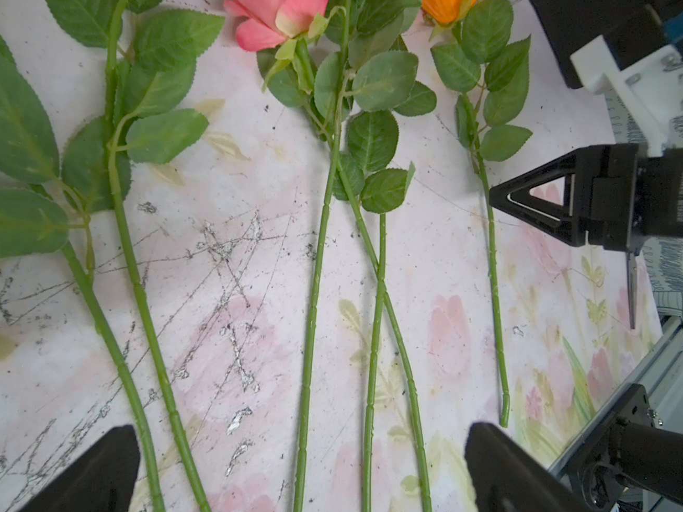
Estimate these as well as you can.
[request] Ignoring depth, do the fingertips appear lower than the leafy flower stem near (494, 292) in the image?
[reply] yes
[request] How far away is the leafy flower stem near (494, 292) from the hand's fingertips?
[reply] around 31.1 cm
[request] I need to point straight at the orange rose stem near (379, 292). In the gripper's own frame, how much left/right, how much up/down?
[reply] right 5.9 cm, down 6.2 cm
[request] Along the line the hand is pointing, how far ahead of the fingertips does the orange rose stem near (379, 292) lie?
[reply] around 16.1 cm
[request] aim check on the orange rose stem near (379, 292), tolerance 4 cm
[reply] no
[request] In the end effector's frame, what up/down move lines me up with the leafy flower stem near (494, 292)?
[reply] down 10.5 cm
